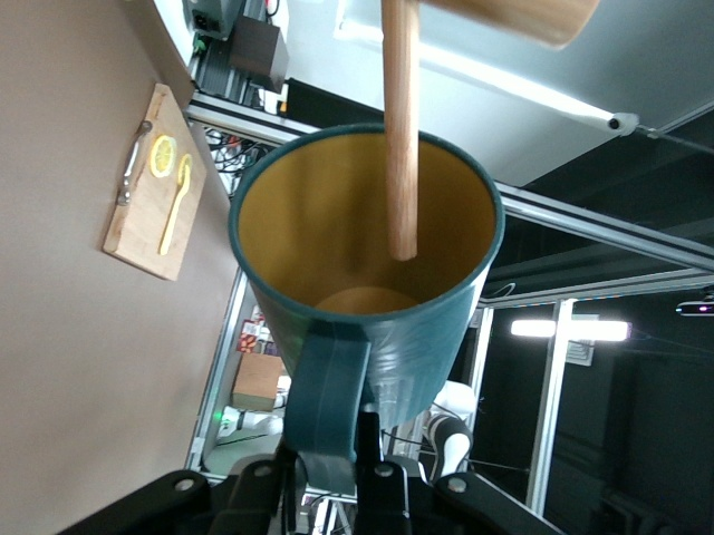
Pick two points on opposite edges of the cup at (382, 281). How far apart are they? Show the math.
True size ≈ 10.8 cm
Edges: (340, 127), (418, 413)
Apparent size = √((418 - 340)² + (413 - 127)²) = 296 px
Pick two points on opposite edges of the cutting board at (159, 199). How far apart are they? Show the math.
True size ≈ 24.5 cm
Edges: (138, 267), (185, 121)
Apparent size = √((185 - 138)² + (267 - 121)²) = 153 px
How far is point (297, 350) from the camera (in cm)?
13.3
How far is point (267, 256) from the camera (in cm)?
15.4
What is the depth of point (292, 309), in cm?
11.0
